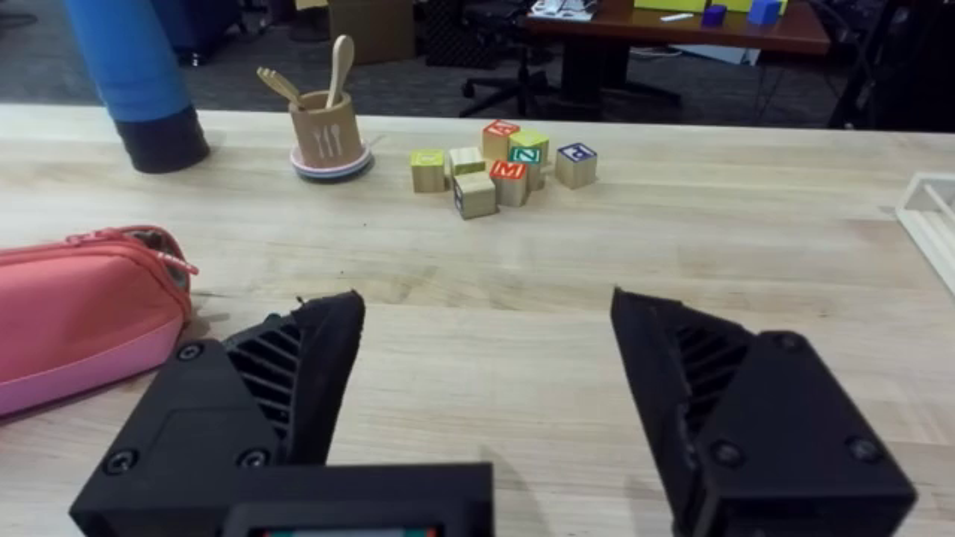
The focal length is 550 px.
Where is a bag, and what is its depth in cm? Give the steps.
Position in the image: (75, 312)
Edges: (77, 236), (105, 384)
Size in the image = sqrt((105 - 77)^2 + (384 - 236)^2) = 151 px
True size: about 9.4 cm
Distance = focal length * true size / size in the image = 550 * 9.4 / 151 = 34.2 cm
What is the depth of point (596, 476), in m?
0.303
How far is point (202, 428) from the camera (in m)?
0.117
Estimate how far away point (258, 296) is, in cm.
41.3
